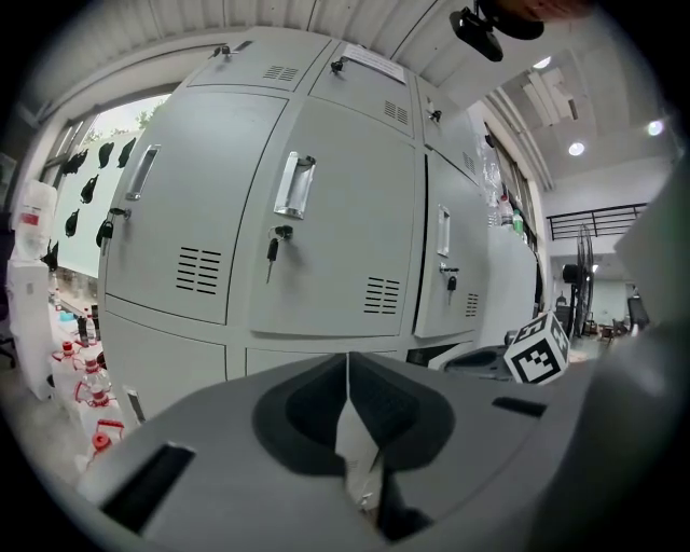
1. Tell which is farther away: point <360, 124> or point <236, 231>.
Point <360, 124>
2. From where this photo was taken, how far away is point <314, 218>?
About 22.8 cm
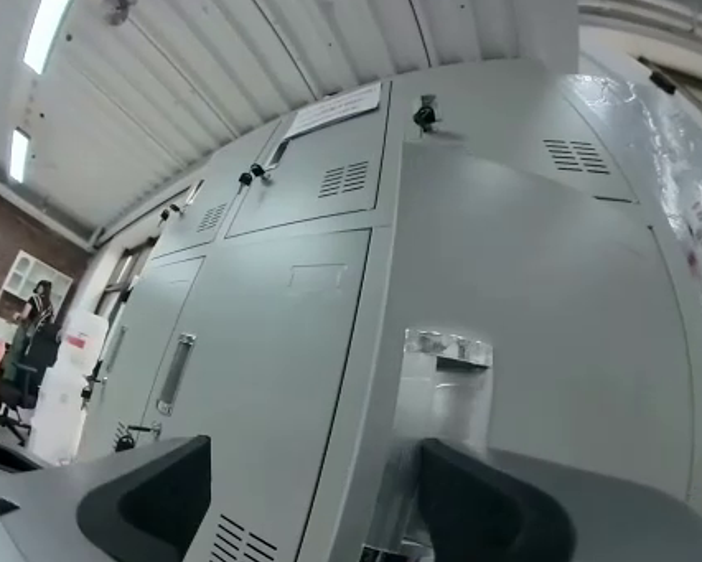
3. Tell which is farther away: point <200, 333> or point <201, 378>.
Point <200, 333>
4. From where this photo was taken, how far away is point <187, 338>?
About 27.9 cm
